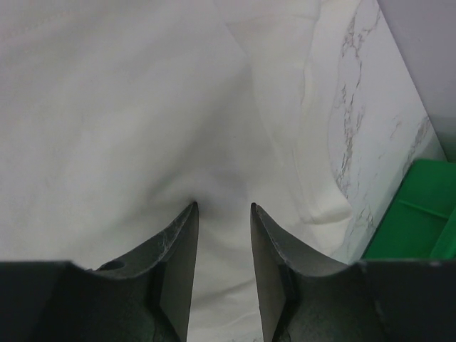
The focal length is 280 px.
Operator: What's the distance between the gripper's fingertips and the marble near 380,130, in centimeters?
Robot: ~15.8 cm
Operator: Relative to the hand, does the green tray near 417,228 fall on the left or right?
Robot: right
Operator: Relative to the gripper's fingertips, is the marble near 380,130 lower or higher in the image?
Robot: higher
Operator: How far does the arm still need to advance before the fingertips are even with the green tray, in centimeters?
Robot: ~3.5 cm
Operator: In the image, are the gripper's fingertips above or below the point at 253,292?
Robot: above
